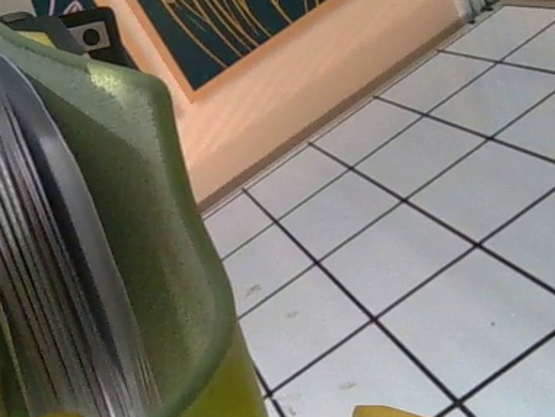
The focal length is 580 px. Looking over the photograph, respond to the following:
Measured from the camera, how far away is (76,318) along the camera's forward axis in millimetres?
77

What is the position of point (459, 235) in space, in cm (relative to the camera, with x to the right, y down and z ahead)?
(14.7, 2.2, 49.0)

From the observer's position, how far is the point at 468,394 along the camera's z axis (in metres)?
0.378

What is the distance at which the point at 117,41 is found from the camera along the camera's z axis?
0.202 m

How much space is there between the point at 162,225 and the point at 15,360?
0.029m

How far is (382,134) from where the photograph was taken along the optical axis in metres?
0.665

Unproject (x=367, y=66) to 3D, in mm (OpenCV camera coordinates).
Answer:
(122, -196, 825)

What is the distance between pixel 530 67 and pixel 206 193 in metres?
0.415

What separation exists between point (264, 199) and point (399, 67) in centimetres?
26.0

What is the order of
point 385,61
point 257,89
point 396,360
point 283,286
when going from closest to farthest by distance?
1. point 396,360
2. point 283,286
3. point 257,89
4. point 385,61

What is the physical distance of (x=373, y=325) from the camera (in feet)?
1.492

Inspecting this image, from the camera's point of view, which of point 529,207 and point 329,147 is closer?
point 529,207

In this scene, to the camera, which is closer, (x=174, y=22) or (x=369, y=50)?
(x=174, y=22)

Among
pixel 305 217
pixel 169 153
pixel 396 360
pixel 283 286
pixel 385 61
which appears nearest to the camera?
pixel 169 153

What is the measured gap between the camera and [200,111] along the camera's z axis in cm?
75.4

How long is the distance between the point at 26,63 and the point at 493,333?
38.4 centimetres

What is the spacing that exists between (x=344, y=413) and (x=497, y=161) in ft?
0.890

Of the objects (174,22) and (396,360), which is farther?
(174,22)

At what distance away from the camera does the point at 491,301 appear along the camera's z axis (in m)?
0.426

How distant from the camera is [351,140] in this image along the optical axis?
68.4cm

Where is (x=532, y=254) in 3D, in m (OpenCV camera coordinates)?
(0.183, 0.034, 0.443)

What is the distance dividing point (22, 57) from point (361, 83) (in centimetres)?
77.8

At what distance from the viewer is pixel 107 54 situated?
7.91 inches
